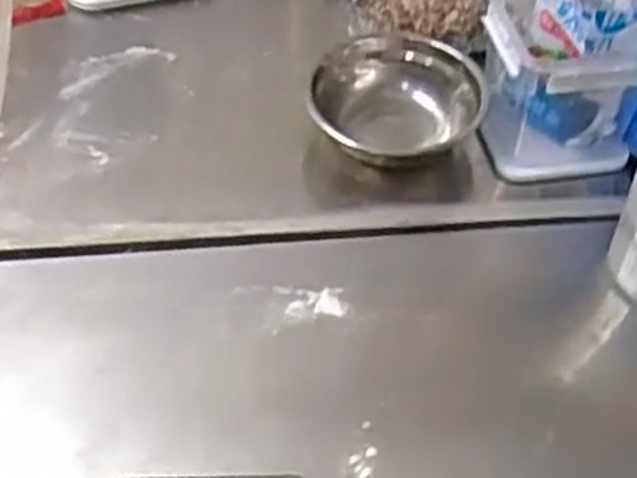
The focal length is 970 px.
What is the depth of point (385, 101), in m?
0.778
